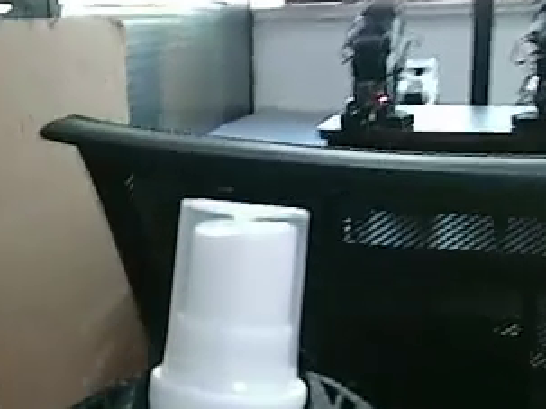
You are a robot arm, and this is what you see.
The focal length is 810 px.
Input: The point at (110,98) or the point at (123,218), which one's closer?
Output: point at (123,218)
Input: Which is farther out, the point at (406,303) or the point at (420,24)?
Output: point at (420,24)
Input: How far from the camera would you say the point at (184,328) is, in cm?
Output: 12.6
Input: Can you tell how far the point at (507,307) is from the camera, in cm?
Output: 52.5
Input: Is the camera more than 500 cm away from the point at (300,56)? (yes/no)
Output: no
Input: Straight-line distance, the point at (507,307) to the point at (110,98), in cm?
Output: 118.8
